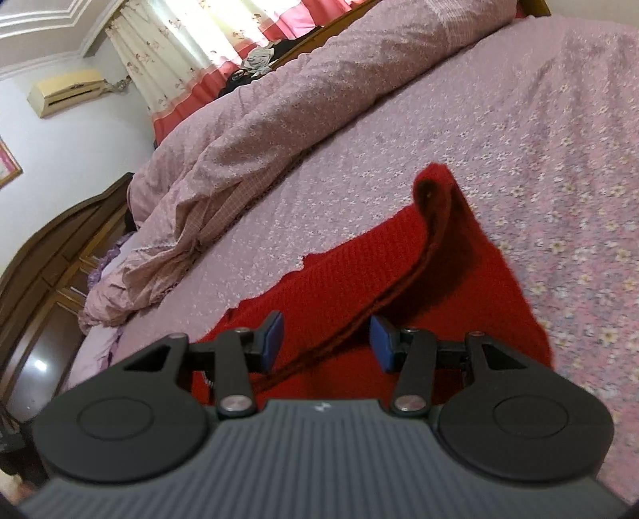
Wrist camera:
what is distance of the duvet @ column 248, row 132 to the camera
Approximately 0.588 metres.
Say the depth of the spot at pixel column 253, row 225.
0.570 metres, roughly.
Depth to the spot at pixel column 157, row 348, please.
I'd say 0.078 metres.
